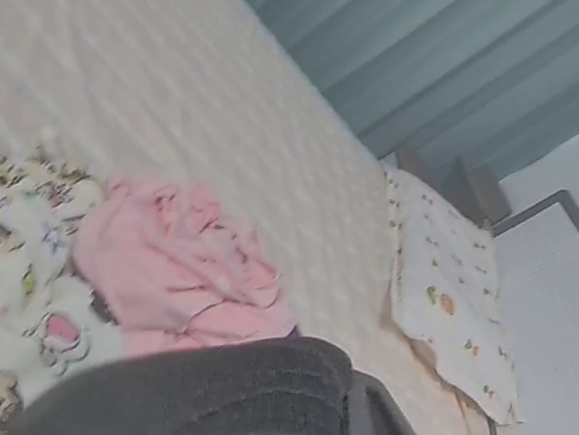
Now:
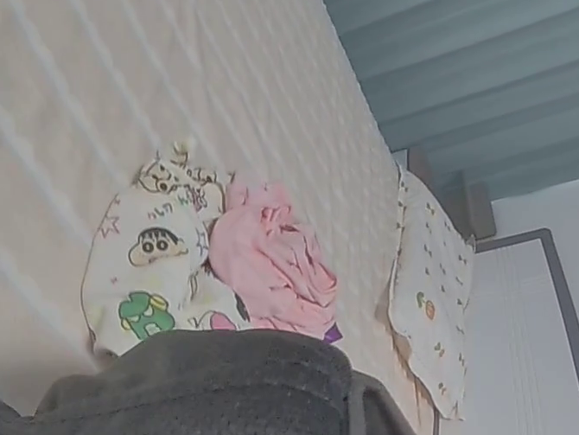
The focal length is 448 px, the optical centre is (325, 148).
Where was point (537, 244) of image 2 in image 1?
[557, 209]
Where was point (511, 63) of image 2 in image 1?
[473, 29]
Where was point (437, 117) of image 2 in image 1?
[415, 107]
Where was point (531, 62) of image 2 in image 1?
[495, 21]
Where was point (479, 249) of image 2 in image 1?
[496, 232]
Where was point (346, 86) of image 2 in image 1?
[296, 90]
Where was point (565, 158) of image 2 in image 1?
[562, 113]
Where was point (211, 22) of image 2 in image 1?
[93, 27]
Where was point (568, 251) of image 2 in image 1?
out of view
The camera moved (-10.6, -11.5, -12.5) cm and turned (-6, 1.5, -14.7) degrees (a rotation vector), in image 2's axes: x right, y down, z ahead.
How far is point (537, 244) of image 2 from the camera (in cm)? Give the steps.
Same point in image 1: (557, 209)
Lens distortion: too large to triangulate
Depth by eye ≈ 150.7 cm
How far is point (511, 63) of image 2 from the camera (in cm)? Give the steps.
Same point in image 1: (473, 29)
Lens distortion: too large to triangulate
Depth by eye ≈ 160.7 cm
